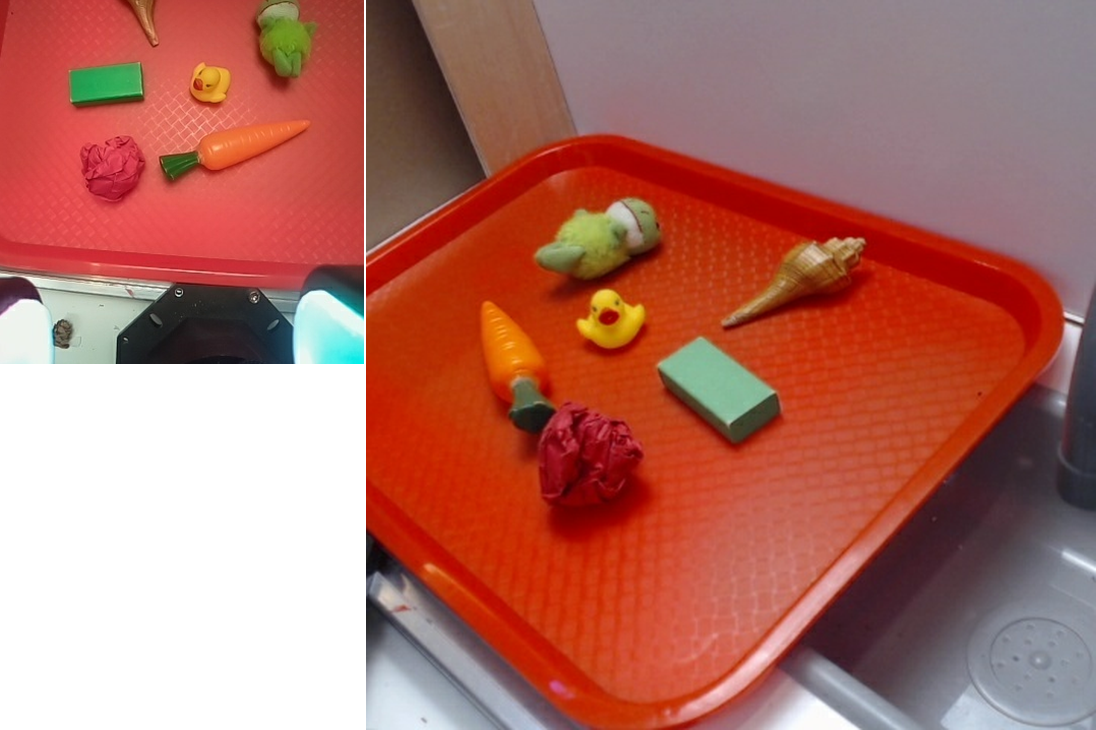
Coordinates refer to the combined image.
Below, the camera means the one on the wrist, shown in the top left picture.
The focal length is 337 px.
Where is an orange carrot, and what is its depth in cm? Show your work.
Position in the image: (240, 146)
Endpoints: (160, 165), (305, 129)
Size in the image = √((305 − 160)² + (165 − 129)²) = 149 px
Real size ≈ 12.4 cm
Depth = focal length × real size ÷ size in the image = 337 × 12.4 ÷ 149 = 28.0 cm
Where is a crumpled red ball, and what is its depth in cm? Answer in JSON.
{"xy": [111, 167], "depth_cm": 24.3}
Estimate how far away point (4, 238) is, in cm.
28.6
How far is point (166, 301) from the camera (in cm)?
26.7
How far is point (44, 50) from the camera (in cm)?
30.1
